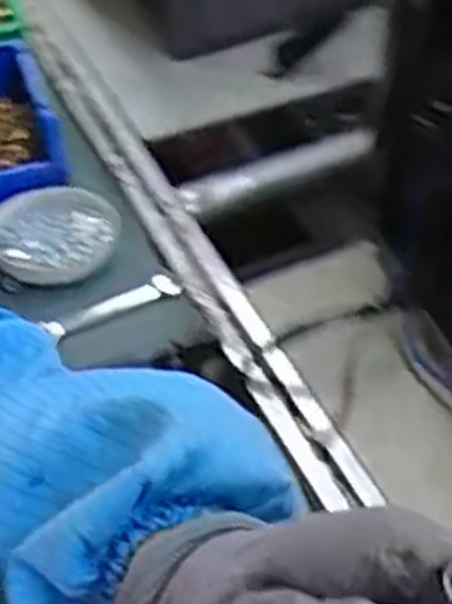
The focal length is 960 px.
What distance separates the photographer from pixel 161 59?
104.5 centimetres

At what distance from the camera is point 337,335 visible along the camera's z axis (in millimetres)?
734

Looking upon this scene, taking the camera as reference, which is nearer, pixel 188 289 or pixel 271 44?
pixel 188 289

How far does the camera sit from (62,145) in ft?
2.788

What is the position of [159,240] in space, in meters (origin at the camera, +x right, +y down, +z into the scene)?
(-0.057, -0.052, 0.830)

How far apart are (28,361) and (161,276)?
396 millimetres

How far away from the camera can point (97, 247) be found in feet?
2.607

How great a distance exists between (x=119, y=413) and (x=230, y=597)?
9.3 cm

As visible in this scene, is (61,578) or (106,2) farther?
(106,2)

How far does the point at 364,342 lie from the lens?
2.378ft

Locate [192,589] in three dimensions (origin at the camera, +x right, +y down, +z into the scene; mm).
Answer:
(-9, 75, 250)

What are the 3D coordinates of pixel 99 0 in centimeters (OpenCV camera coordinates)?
(-14.6, -34.9, 113.3)

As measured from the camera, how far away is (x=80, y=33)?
1108mm

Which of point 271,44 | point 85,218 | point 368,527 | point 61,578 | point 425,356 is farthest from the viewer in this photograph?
point 271,44

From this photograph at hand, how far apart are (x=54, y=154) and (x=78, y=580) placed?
60.7cm

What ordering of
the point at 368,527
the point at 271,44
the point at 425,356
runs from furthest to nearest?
the point at 271,44
the point at 425,356
the point at 368,527

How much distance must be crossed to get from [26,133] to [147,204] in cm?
12.2

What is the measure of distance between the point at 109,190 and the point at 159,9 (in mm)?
338

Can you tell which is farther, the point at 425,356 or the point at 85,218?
the point at 85,218

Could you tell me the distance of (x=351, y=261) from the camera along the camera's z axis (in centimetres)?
81.9

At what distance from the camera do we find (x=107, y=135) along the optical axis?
0.943 metres

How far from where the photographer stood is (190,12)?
3.402ft

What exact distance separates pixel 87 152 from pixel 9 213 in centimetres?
11.0
